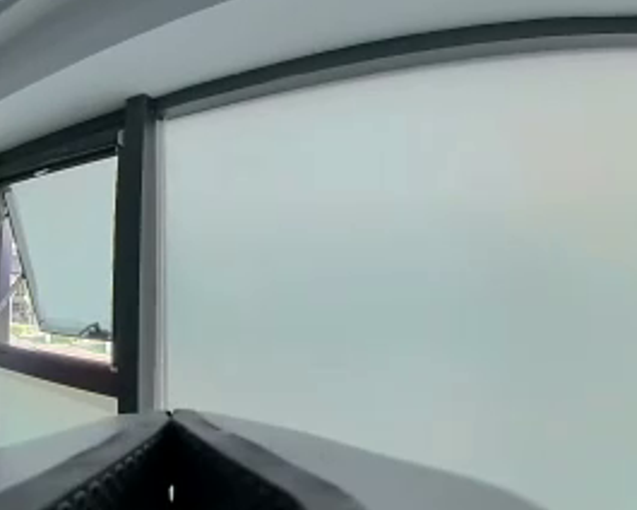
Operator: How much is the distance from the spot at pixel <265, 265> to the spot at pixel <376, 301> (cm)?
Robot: approx. 27.3 cm
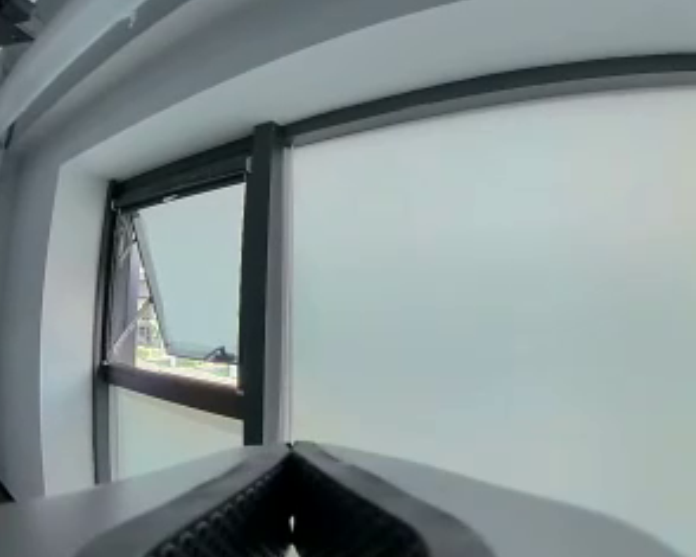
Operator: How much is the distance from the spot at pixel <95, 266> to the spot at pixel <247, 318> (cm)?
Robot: approx. 84.2 cm
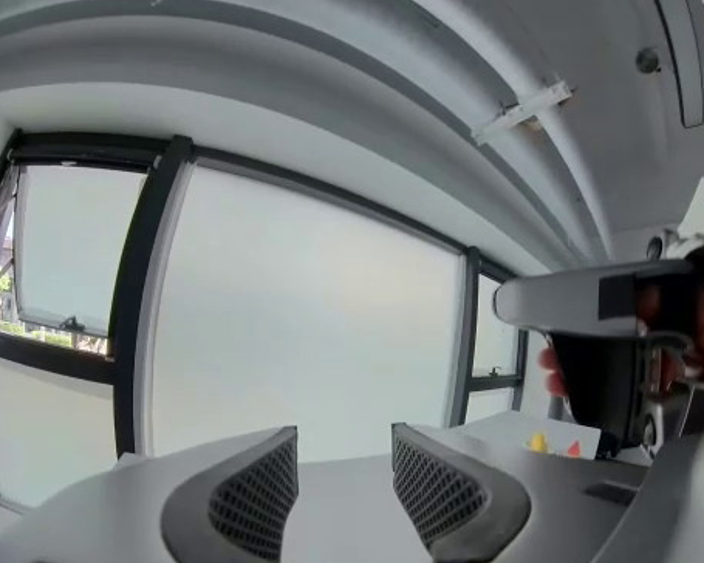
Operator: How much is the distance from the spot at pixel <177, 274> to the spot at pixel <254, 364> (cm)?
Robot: approx. 42.6 cm
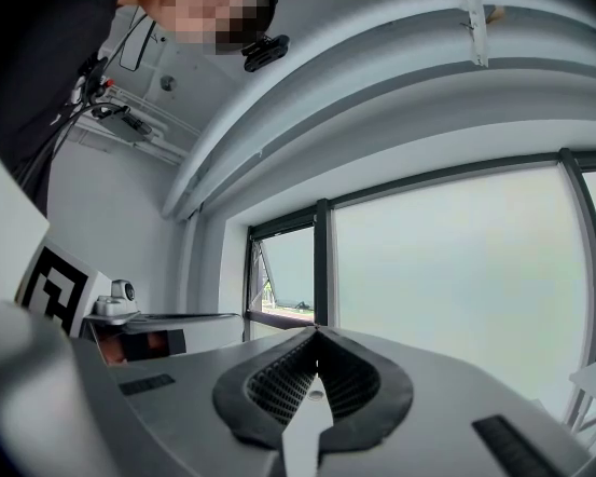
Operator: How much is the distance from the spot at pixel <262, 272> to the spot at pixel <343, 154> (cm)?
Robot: approx. 125.2 cm
